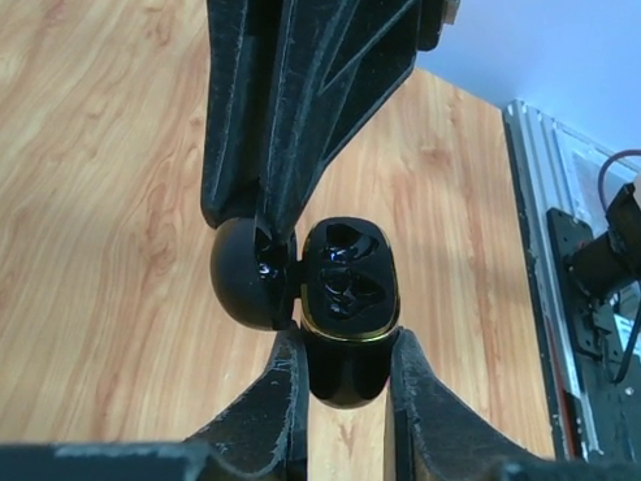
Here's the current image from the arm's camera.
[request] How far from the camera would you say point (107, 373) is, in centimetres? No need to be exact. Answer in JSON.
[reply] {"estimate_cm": 35}
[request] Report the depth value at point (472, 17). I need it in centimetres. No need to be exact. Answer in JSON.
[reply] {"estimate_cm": 72}
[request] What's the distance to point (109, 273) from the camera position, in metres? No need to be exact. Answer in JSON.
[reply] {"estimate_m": 0.39}
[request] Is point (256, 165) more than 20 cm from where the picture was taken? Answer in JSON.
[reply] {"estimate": false}
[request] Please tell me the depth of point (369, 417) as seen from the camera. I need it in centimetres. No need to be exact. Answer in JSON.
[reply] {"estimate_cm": 41}
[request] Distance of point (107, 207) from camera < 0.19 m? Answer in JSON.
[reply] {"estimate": false}
